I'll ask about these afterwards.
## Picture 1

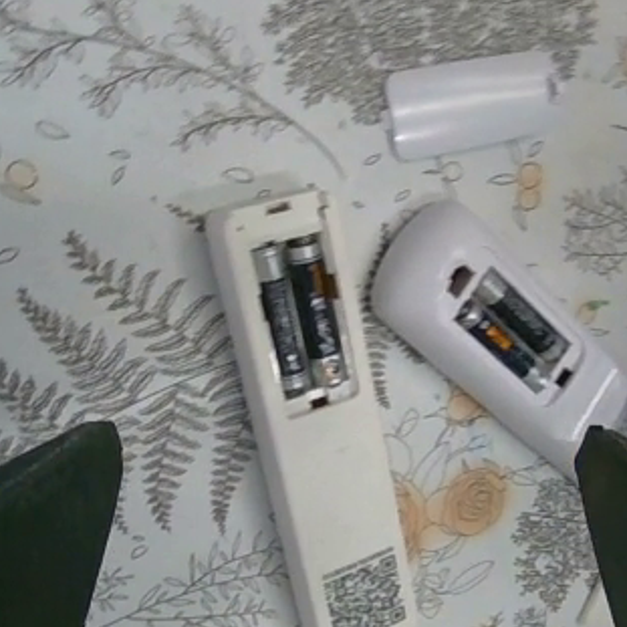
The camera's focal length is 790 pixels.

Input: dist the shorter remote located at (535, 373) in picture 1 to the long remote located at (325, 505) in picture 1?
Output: 8.4 centimeters
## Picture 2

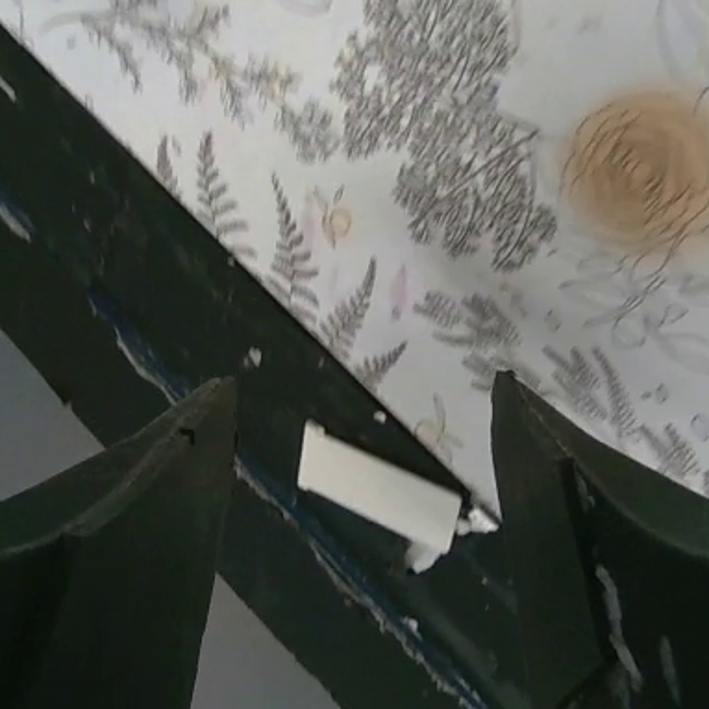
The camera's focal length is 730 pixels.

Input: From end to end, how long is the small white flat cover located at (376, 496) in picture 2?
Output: 6.1 centimeters
